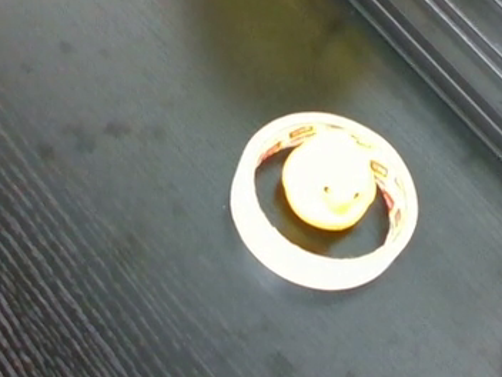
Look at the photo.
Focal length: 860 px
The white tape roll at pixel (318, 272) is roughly 94 mm across.
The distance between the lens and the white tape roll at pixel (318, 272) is 420 mm.
